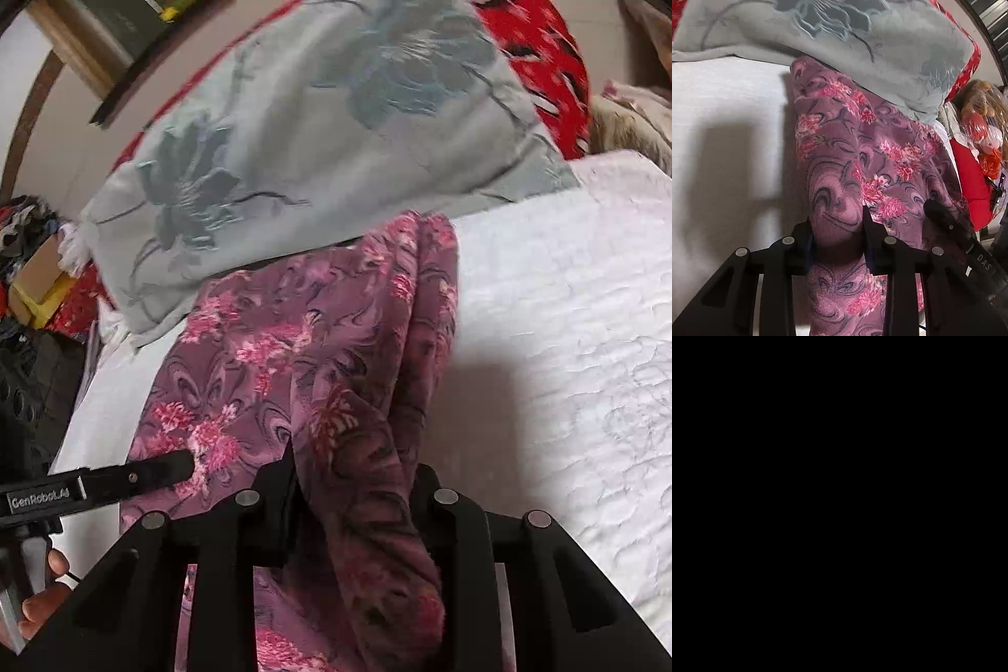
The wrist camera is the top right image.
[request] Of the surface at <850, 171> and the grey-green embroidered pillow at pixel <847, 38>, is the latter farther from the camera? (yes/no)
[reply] Yes.
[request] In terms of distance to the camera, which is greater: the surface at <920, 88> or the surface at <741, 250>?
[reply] The surface at <920, 88>.
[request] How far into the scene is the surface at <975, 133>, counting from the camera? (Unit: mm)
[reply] Approximately 499 millimeters.
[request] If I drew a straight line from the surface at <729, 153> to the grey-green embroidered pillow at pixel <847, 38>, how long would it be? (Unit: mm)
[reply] Approximately 234 millimeters.
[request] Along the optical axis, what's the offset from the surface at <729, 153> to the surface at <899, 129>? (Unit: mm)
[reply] Approximately 56 millimeters.
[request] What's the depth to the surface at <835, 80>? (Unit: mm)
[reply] Approximately 161 millimeters.
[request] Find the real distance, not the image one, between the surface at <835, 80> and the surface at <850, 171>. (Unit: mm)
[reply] Approximately 111 millimeters.
